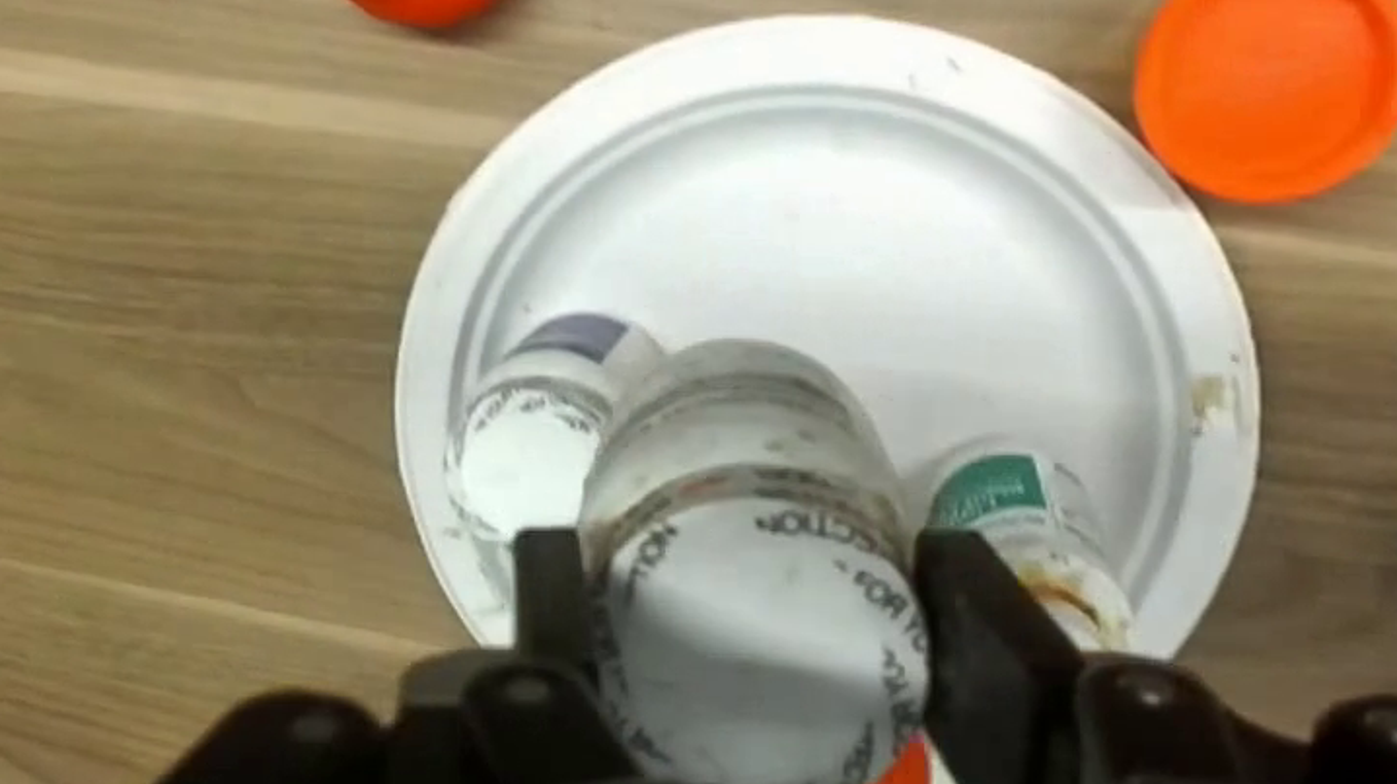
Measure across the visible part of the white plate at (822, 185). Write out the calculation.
Actual size ≈ 21.0 cm
Edge pixels: (404, 326), (1251, 341)
Apparent size = √((1251 − 404)² + (341 − 326)²) = 847 px
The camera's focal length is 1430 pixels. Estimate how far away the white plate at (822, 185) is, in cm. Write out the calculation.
Distance from the camera = focal length × actual size / apparent size = 1430 × 21.0 / 847 = 35.5 cm
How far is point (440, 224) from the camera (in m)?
0.377
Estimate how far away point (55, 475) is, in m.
0.456
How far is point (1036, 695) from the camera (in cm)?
13.2
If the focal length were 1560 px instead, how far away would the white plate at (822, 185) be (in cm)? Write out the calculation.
Distance from the camera = focal length × actual size / apparent size = 1560 × 21.0 / 847 = 38.7 cm
